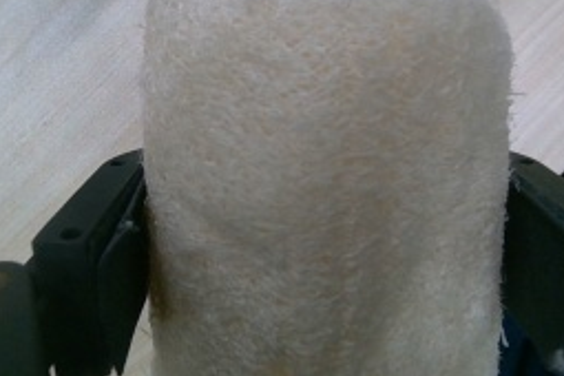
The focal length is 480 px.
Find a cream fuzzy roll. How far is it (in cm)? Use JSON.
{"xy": [326, 82], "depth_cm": 6.6}
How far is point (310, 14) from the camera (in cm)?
6.5
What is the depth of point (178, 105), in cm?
7.1
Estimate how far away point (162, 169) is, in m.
0.075
